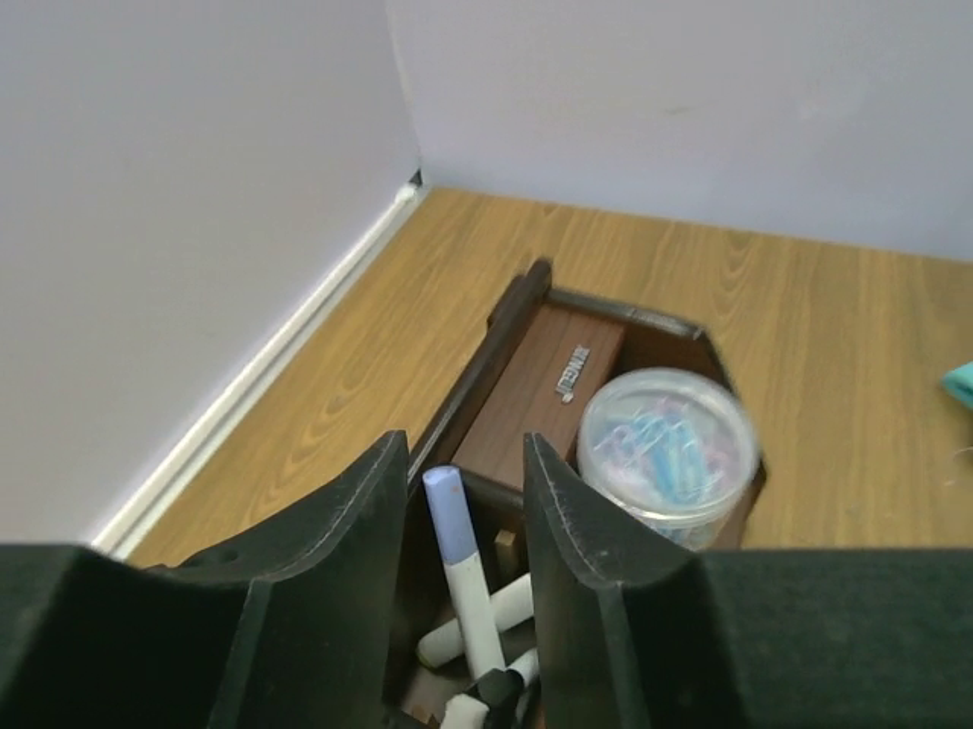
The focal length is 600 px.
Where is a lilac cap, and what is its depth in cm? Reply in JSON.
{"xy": [444, 485], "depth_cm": 19.1}
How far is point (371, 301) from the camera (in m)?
0.493
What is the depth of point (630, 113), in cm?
51.5
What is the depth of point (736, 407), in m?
0.214
